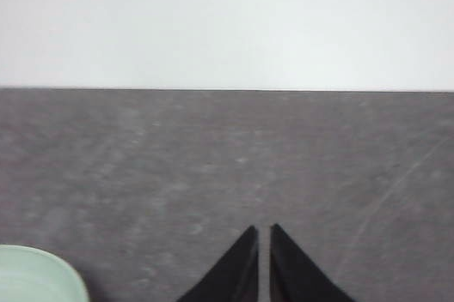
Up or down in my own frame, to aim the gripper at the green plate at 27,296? Down
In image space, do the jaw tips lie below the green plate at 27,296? No
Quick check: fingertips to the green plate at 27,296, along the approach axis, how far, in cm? 11.8 centimetres
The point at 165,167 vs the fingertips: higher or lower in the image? Higher
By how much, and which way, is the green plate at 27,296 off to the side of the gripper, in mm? Left by 170 millimetres
